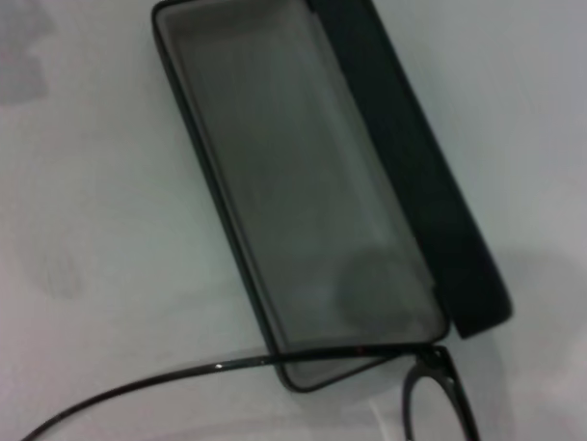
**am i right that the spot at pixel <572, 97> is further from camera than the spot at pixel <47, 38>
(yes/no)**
Yes.

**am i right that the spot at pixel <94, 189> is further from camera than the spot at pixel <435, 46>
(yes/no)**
No.

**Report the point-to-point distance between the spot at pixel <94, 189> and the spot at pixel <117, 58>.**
63 mm.

